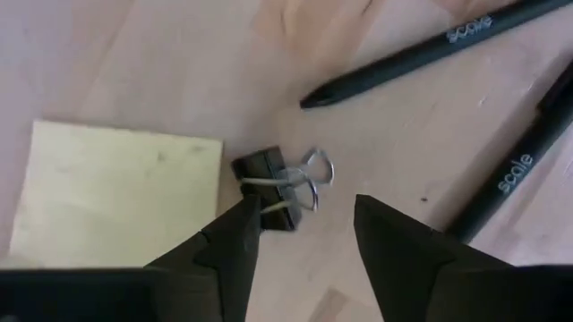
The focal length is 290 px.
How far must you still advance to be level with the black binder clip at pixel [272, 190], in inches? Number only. 0.5
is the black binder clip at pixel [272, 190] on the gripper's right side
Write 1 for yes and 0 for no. 0
